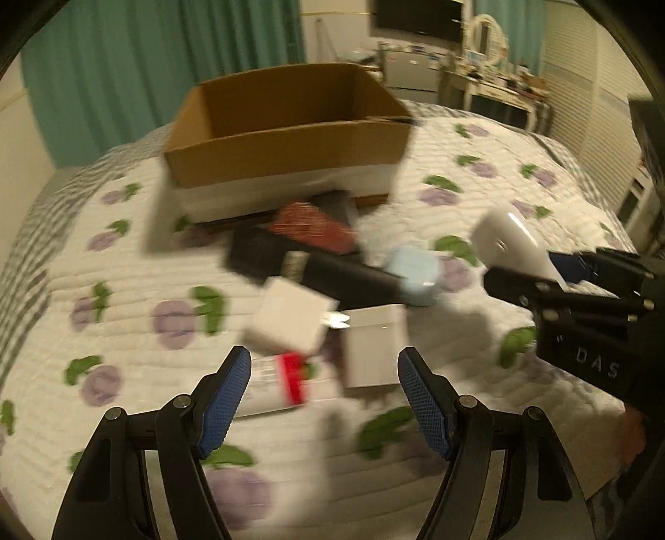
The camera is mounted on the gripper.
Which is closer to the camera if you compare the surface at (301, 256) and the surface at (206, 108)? The surface at (301, 256)
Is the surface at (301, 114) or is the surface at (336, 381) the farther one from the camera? The surface at (301, 114)
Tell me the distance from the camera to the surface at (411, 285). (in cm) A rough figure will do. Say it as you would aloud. Nineteen centimetres
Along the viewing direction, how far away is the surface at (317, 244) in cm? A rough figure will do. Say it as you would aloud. Twenty-one centimetres
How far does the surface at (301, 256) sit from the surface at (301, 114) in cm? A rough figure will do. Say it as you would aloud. Twenty-six centimetres
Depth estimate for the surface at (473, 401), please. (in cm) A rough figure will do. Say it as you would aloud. Seven centimetres
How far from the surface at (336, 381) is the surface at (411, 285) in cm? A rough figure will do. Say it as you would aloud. Nine centimetres
